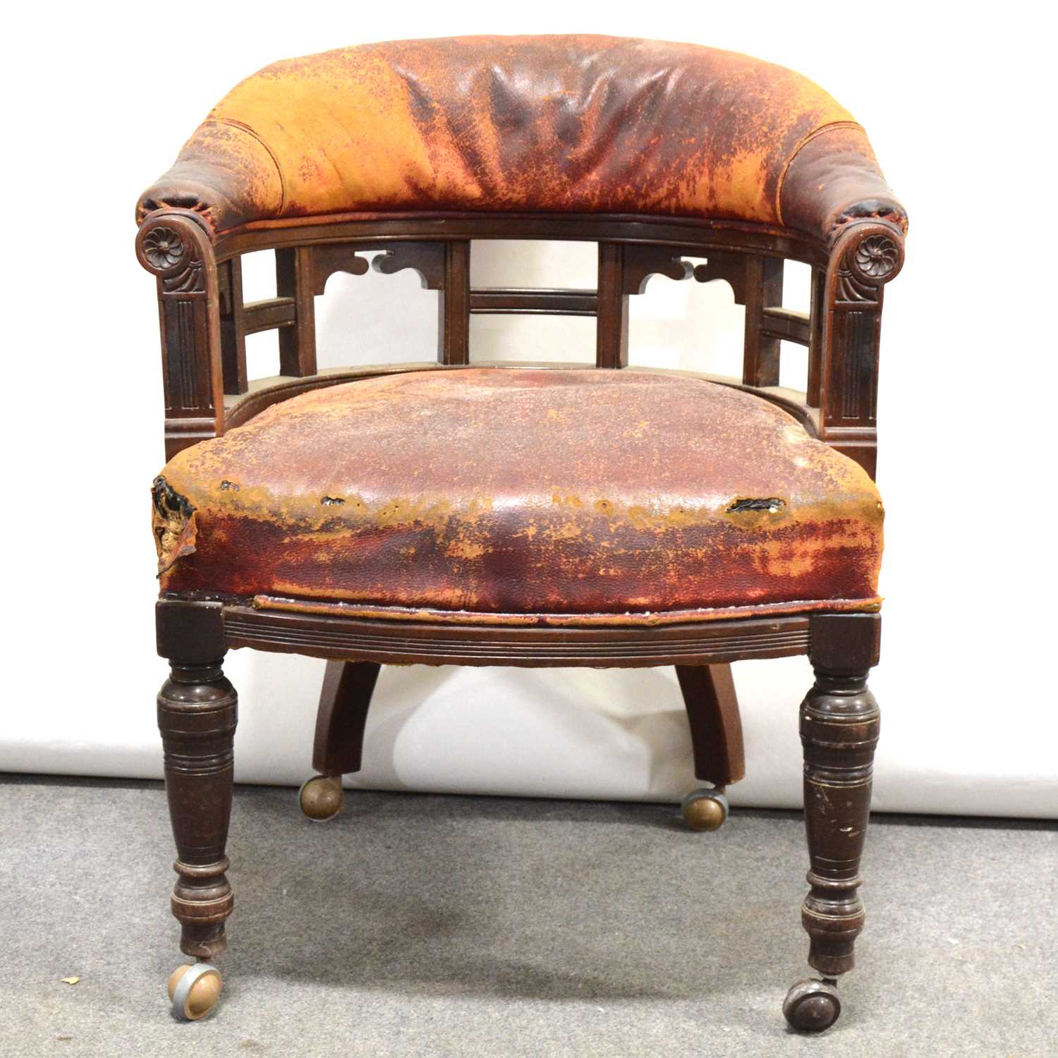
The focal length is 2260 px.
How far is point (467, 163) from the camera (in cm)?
206.3
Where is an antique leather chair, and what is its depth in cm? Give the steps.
Position in the image: (522, 444)
Opposite edges: (522, 44), (803, 1028)
Size in the image = √((803 − 522)² + (1028 − 44)²) = 1023 px
Physical size ≈ 79.3 cm
Distance from the camera = focal length × physical size ÷ size in the image = 2260 × 79.3 ÷ 1023 = 175.2 cm
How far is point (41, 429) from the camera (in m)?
2.30
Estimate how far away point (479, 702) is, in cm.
225.4
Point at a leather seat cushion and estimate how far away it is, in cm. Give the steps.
Position in the image: (525, 501)
Opposite edges: (154, 495), (879, 506)
Size in the image = √((879 − 154)² + (506 − 495)²) = 725 px
Physical size ≈ 53.8 cm
Distance from the camera = focal length × physical size ÷ size in the image = 2260 × 53.8 ÷ 725 = 167.7 cm
